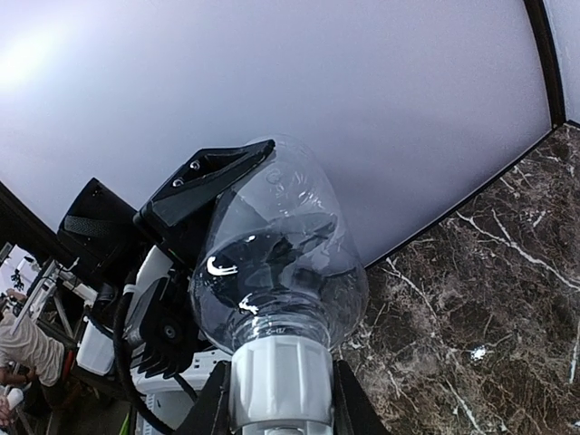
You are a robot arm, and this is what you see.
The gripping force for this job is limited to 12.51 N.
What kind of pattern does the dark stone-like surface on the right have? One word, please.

Marbled

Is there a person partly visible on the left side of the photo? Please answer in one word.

Yes

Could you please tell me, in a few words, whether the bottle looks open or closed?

Closed, with its cap on

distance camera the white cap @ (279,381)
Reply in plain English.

Depth: 7.0 cm.

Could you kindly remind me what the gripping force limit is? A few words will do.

12.51 N

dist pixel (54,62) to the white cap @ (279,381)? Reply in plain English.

50.4 cm

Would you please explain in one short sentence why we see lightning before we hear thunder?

Light travels much faster than sound.

